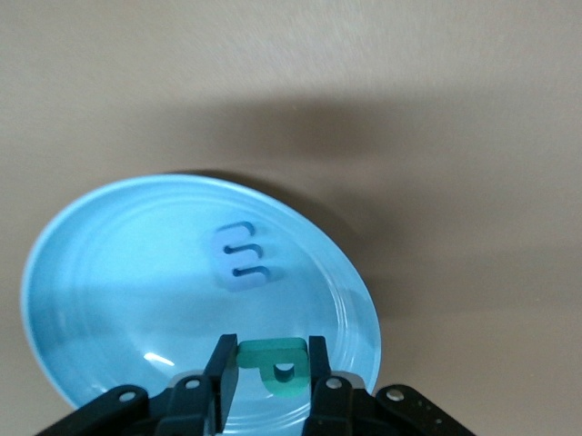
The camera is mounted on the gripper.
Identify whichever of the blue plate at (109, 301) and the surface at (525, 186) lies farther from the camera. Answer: The blue plate at (109, 301).
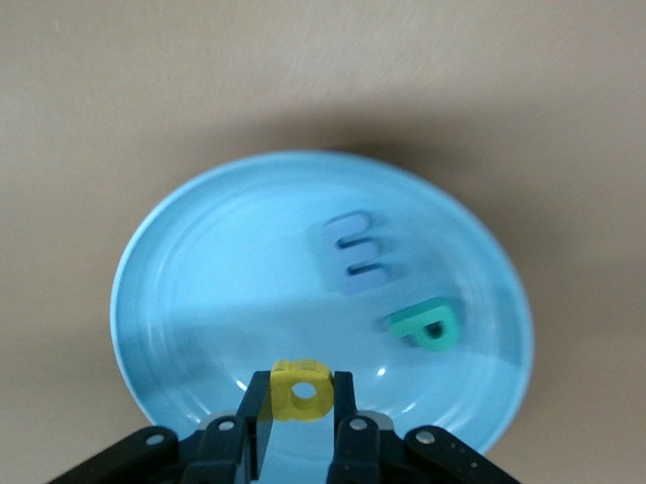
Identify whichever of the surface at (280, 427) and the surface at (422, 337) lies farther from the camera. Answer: The surface at (280, 427).
